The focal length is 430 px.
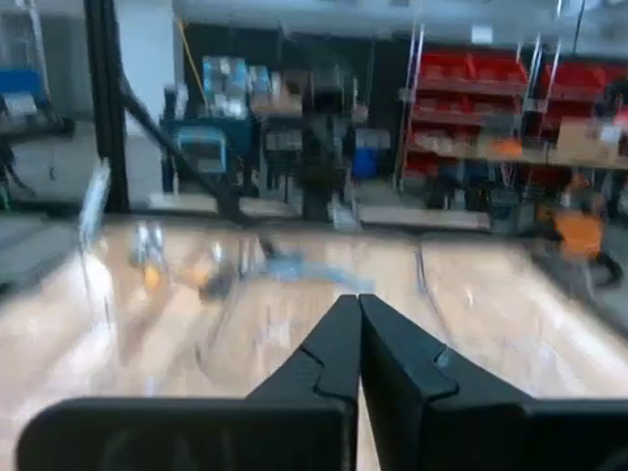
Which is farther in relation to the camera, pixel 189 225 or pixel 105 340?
pixel 189 225

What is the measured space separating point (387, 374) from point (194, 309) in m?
0.434

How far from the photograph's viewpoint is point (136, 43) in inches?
97.00

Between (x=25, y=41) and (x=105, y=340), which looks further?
(x=25, y=41)

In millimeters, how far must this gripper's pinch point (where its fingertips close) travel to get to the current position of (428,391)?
50

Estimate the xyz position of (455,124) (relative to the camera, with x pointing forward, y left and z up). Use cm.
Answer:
(277.4, -93.3, 72.6)

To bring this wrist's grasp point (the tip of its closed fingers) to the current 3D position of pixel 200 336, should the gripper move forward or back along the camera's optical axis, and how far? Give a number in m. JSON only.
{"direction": "forward", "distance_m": 0.318}

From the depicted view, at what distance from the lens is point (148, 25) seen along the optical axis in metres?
2.431

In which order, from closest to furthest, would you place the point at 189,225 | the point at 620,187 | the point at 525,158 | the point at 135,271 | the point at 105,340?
the point at 105,340
the point at 135,271
the point at 189,225
the point at 525,158
the point at 620,187

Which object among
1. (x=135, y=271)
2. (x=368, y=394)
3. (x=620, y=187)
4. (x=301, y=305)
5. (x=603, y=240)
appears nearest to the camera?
(x=368, y=394)

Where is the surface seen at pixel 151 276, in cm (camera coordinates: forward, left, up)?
(54.4, 21.0, -5.3)

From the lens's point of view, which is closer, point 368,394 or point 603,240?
point 368,394

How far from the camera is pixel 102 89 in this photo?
65.0cm

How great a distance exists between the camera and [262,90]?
1798 mm

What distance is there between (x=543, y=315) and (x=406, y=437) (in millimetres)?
535

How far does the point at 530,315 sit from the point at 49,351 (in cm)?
53.0

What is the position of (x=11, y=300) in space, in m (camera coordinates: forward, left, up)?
(0.464, 0.335, -0.072)

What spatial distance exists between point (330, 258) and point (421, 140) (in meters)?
2.245

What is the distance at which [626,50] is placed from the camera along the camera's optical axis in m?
2.690

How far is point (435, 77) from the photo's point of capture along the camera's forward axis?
8.879 ft

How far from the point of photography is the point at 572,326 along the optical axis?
504 mm

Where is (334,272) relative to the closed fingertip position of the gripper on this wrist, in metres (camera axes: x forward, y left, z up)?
(0.490, -0.017, -0.034)

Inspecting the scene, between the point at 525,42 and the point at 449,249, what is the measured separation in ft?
8.569

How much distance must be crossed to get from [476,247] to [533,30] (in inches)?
103.19

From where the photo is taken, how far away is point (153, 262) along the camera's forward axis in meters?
0.588

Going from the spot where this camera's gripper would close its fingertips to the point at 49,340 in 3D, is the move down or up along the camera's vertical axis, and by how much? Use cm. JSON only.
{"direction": "down", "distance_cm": 8.2}

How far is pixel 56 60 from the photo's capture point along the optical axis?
2784mm
